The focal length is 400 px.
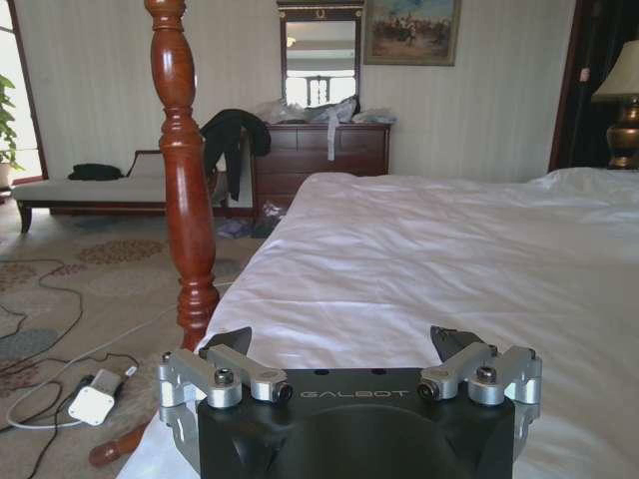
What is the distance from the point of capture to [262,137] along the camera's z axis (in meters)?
3.203

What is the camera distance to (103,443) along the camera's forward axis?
109.8cm

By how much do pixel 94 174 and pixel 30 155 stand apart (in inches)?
85.81

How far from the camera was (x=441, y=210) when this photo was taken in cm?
107.7

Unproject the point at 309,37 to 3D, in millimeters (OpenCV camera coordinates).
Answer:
(-110, -1825, 3442)

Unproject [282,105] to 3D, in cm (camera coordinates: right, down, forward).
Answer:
(-33.0, -116.8, 329.0)

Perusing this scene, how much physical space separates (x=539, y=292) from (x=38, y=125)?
15.200ft

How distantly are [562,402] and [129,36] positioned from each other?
4.273 m

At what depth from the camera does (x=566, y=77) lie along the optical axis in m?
3.427

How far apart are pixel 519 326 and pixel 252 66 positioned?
3648mm

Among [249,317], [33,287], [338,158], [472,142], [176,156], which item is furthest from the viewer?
[472,142]

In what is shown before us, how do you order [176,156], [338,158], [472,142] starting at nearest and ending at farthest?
[176,156] < [338,158] < [472,142]

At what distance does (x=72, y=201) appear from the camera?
323.5 cm

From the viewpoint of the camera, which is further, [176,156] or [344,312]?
[176,156]

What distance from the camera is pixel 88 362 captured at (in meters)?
1.480

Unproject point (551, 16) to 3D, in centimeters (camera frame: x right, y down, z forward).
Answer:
(198.8, -197.2, 336.7)

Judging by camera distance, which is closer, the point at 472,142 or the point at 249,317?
the point at 249,317

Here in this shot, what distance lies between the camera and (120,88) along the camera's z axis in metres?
3.679

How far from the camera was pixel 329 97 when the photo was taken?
11.769ft

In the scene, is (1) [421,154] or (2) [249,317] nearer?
(2) [249,317]

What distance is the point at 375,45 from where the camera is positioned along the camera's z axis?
136.80 inches

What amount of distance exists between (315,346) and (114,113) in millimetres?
4105

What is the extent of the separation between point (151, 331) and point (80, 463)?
708mm
